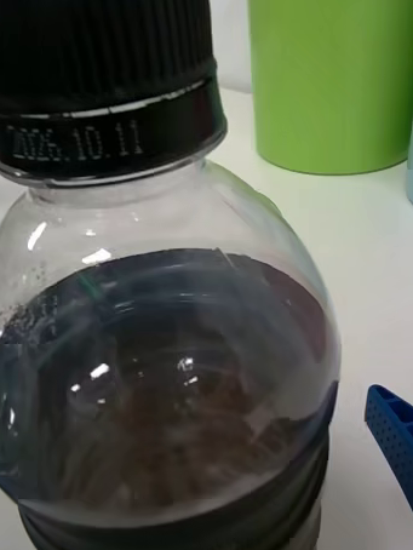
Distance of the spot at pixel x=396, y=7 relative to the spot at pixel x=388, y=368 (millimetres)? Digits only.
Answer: 255
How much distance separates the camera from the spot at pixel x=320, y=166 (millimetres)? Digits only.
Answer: 409
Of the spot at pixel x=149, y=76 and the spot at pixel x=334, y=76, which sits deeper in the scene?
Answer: spot at pixel x=334, y=76
